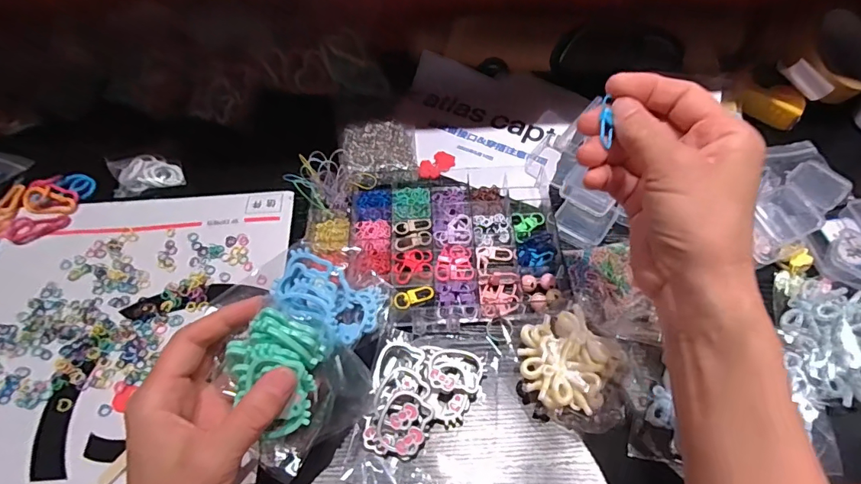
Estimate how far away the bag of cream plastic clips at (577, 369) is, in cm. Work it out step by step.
Opposite edges: (575, 305), (576, 431)
Real size ~ 8.8 cm
Size in pixels = sqrt((576 - 575)**2 + (431 - 305)**2) = 126 px
Focal length ~ 470 px
Distance = focal length * real size / size in pixels = 470 * 8.8 / 126 = 32.8 cm
